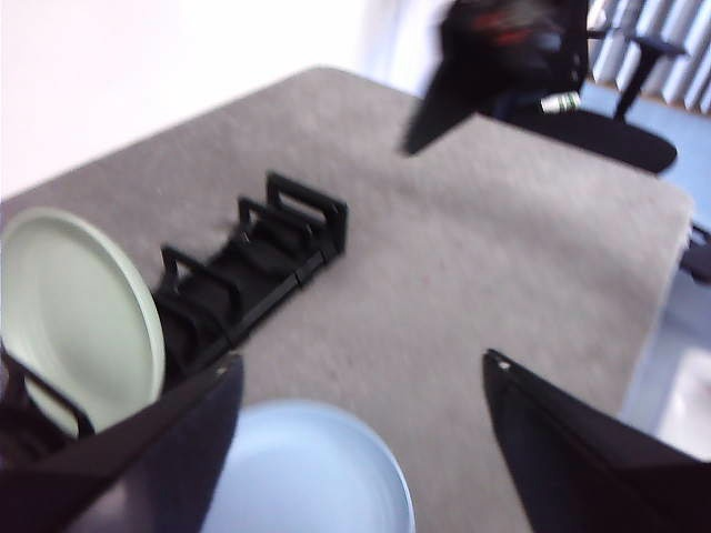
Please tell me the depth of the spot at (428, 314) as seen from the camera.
roughly 0.578 metres
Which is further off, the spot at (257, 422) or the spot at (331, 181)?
the spot at (331, 181)
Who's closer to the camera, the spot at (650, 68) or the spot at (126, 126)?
the spot at (126, 126)
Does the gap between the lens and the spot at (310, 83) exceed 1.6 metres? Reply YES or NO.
NO
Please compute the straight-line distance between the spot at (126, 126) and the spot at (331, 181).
roughly 0.339 metres
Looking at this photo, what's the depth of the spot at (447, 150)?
roughly 0.865 metres
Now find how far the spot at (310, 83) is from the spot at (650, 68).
roughly 1.256 metres
